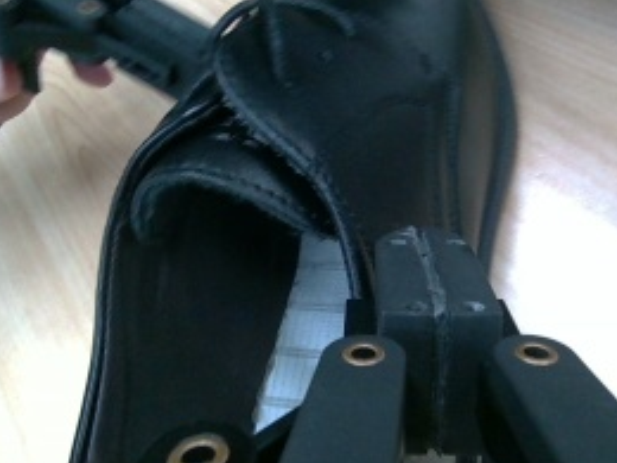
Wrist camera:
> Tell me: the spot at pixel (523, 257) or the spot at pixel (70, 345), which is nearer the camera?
The spot at pixel (523, 257).
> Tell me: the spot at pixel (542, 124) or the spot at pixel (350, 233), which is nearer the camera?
The spot at pixel (350, 233).
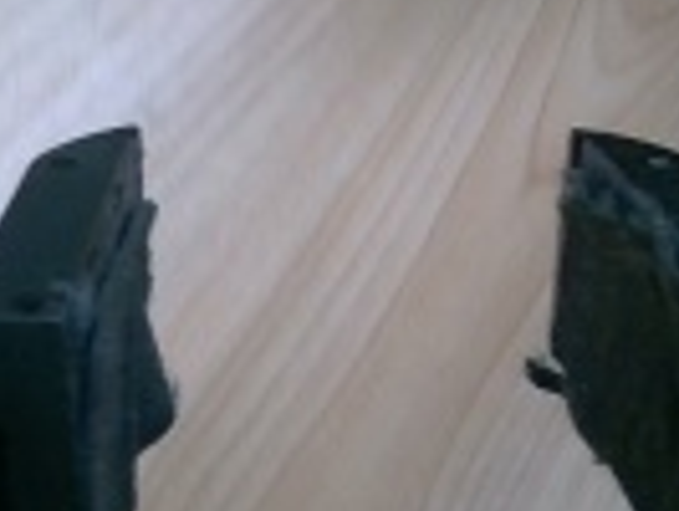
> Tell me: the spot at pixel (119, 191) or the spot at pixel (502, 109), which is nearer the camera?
The spot at pixel (119, 191).
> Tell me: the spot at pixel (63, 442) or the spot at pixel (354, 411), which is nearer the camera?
The spot at pixel (63, 442).
